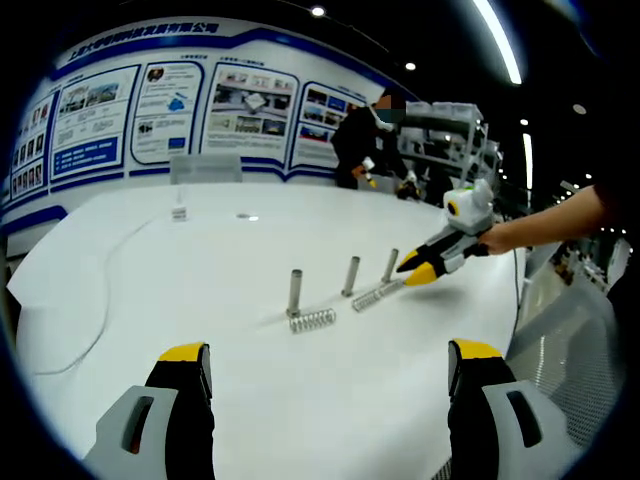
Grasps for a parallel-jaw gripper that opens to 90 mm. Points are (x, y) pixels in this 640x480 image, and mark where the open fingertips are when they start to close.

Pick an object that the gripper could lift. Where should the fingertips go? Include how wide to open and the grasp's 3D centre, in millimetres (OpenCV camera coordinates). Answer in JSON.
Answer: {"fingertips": [[269, 288], [320, 301]], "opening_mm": 59, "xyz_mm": [-35, 55, 227]}

